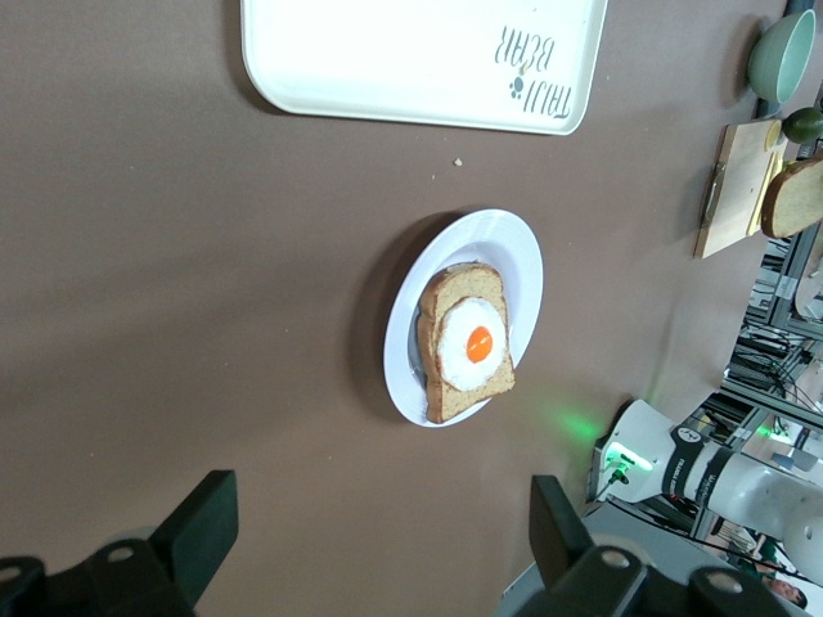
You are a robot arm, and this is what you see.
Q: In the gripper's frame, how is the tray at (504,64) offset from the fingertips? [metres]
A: 0.089 right, 0.258 up, 0.299 forward
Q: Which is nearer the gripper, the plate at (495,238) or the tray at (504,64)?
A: plate
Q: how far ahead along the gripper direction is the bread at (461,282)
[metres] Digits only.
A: 0.308
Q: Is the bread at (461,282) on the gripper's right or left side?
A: right
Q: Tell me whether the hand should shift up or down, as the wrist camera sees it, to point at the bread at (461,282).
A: up
